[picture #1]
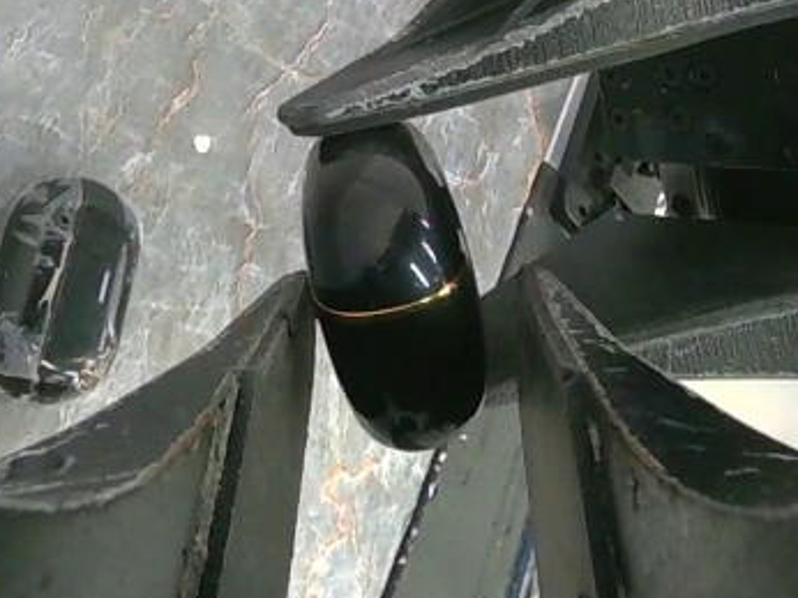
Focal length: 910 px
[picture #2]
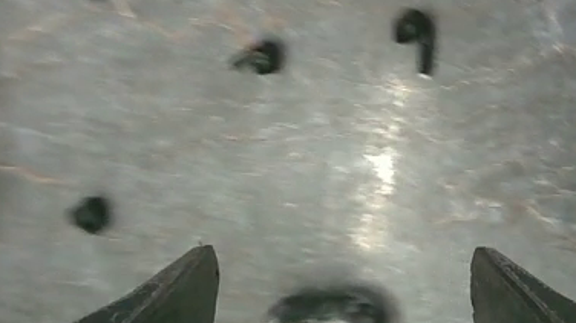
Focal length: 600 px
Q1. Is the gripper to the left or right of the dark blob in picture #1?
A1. Right.

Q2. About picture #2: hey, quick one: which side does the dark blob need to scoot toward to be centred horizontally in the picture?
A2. Left.

